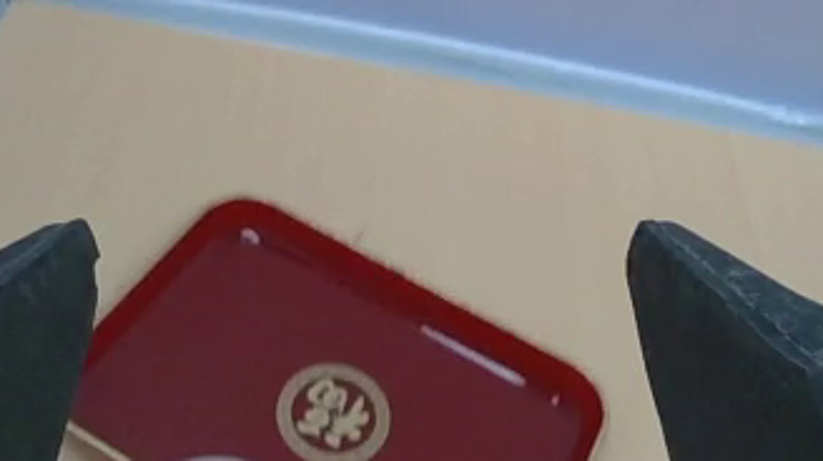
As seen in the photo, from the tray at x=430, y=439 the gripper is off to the left.
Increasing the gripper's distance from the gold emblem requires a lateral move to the right.
